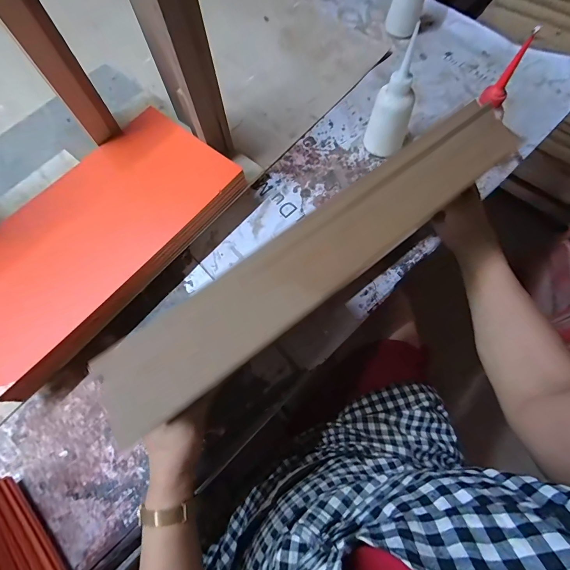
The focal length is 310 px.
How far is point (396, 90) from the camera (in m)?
0.423
